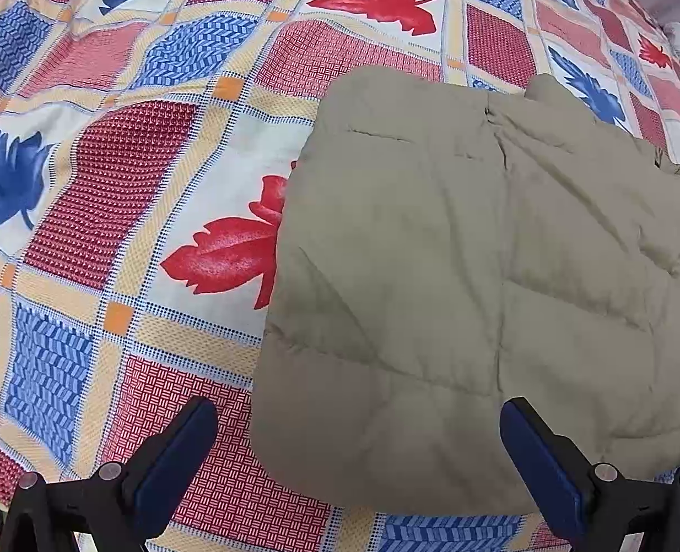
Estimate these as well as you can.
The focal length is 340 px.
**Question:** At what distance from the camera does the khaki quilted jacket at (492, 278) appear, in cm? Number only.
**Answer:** 15.1

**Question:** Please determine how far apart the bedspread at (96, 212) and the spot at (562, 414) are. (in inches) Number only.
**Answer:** 12.0

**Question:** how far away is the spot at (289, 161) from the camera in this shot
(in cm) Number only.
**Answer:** 21.6

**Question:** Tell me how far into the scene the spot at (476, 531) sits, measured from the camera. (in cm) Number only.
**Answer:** 15.4

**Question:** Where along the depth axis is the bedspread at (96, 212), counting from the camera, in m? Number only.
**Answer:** 0.188

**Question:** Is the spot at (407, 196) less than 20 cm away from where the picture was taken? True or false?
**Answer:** True

